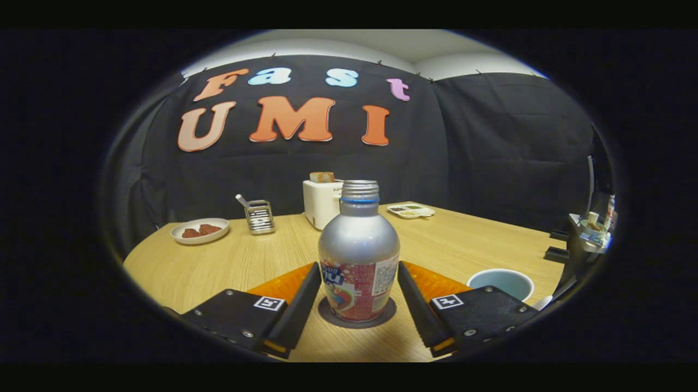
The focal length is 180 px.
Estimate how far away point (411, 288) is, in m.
0.109
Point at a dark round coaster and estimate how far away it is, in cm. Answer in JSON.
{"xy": [387, 313], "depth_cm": 16.1}
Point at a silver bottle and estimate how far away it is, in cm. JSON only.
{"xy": [358, 256], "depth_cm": 11.6}
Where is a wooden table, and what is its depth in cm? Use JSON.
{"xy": [229, 261], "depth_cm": 26.0}
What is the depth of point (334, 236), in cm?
12.5
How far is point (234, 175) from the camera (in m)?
0.581
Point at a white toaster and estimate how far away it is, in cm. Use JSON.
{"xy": [320, 202], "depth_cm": 46.1}
